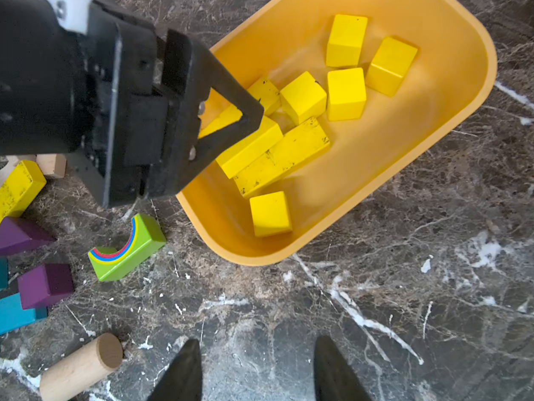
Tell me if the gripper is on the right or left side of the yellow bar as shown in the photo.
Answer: Right
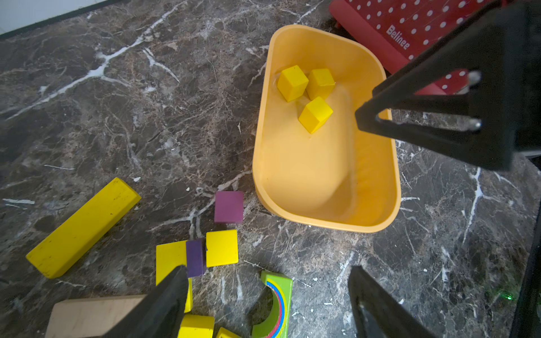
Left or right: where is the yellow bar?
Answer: Left
